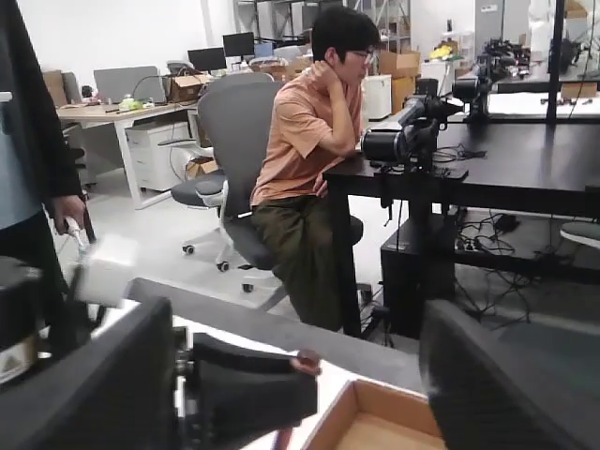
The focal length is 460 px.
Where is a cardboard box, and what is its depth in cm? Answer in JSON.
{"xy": [403, 86], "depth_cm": 516.0}
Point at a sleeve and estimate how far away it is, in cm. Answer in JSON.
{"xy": [303, 128], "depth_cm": 155.5}
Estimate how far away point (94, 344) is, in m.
0.090
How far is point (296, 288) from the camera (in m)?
1.609
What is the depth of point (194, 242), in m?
2.777
